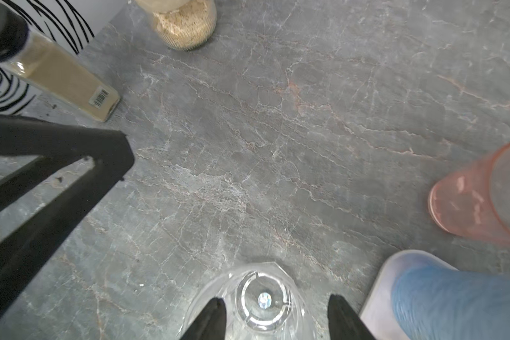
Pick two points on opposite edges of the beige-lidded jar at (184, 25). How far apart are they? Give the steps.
True size ~ 7.3 cm
Opposite edges: (151, 25), (215, 25)
Size in the image = 215 - 151 = 64 px
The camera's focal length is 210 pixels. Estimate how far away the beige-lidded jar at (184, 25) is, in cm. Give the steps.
Depth = focal length * true size / size in the image = 210 * 7.3 / 64 = 24.0 cm
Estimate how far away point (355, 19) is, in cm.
26.3
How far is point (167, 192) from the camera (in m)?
0.241
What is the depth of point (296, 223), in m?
0.225
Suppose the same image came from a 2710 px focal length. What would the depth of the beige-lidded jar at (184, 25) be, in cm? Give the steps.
Depth = focal length * true size / size in the image = 2710 * 7.3 / 64 = 309.1 cm
